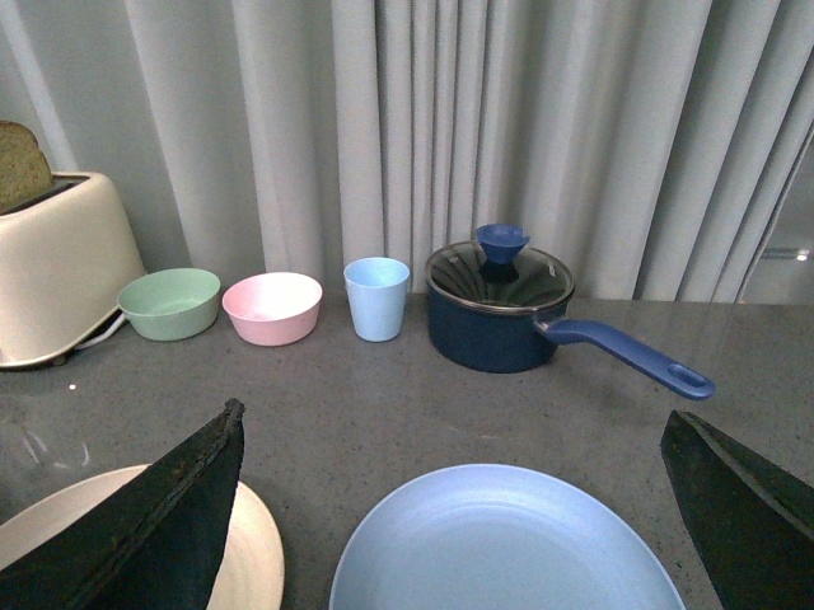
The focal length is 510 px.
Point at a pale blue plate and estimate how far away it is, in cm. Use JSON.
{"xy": [508, 539], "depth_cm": 37.3}
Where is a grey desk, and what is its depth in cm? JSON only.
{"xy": [383, 395], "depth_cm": 51.8}
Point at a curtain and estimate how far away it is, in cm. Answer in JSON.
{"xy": [383, 126], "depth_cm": 57.8}
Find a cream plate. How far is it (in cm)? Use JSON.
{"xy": [257, 561], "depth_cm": 33.6}
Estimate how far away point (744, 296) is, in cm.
68.7
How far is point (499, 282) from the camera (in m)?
0.556
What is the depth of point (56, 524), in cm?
35.6
